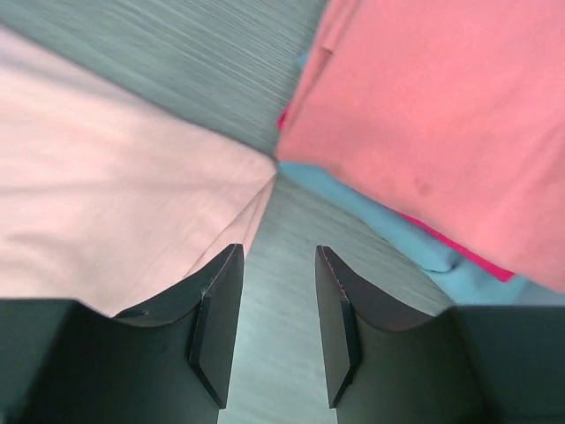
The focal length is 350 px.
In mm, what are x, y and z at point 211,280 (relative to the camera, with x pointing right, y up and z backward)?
(-21, -20, -99)

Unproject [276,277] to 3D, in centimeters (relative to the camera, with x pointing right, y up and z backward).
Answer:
(-0.6, -5.5, -28.9)

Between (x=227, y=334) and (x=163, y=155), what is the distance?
0.20 metres

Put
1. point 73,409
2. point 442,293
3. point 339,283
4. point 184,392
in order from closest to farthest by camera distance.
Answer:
point 73,409 → point 184,392 → point 339,283 → point 442,293

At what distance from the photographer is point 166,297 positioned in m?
0.09

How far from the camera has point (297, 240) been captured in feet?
0.95

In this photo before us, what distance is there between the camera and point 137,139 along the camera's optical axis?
0.880 feet

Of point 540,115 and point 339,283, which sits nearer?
point 339,283

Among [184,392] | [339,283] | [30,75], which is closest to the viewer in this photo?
[184,392]

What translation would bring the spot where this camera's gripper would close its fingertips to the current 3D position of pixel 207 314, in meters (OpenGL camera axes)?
(-0.015, -0.006, 0.069)

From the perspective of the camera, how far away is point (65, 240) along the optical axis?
26.0cm

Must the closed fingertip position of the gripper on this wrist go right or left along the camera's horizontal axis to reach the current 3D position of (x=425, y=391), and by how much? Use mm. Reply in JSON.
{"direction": "right", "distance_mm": 21}

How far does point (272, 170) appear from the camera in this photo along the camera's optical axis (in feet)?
0.93

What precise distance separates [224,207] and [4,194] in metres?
0.16

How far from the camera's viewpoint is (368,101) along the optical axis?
8.81 inches

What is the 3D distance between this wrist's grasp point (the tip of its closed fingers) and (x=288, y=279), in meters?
0.15

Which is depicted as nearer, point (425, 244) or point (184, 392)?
point (184, 392)

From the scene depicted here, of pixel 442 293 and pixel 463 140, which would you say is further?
pixel 442 293

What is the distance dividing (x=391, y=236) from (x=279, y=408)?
0.17 metres

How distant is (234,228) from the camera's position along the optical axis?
0.28 meters

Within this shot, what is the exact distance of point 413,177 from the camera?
8.92 inches

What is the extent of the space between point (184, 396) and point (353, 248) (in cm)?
24.3

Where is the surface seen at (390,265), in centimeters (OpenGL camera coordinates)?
(9.4, -4.7, -30.5)

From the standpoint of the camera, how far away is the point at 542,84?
0.22 metres

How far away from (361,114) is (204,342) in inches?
7.33

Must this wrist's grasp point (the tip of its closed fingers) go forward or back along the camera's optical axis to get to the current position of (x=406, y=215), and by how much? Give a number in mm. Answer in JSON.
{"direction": "forward", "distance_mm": 88}

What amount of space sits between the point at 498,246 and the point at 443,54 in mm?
133
